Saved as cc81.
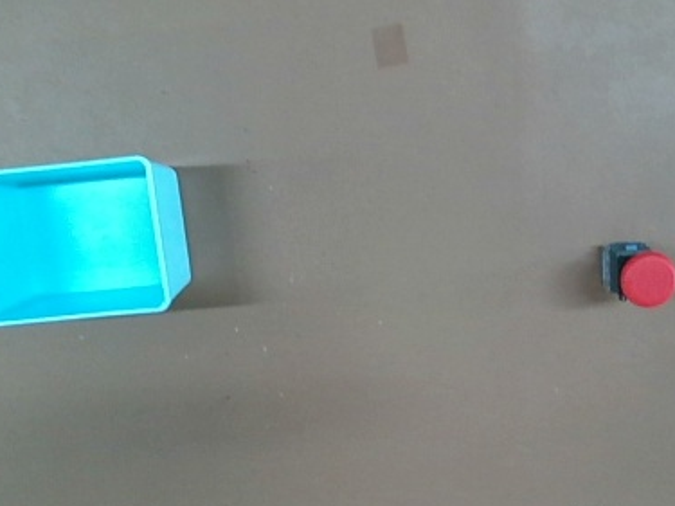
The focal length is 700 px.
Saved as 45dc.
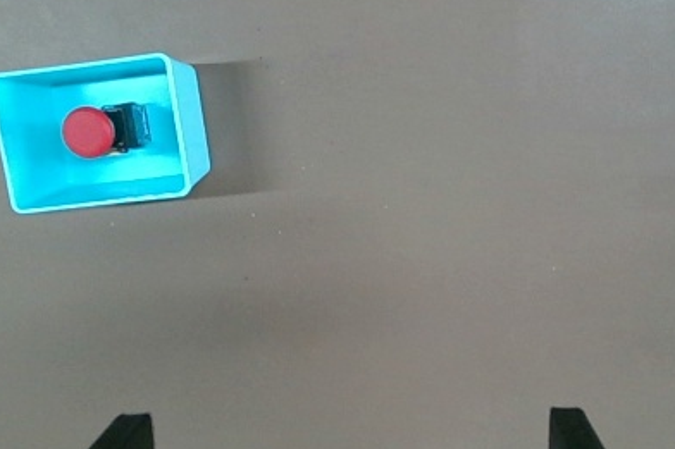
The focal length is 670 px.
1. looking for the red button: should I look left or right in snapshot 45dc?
left
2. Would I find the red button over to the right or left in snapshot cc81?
right
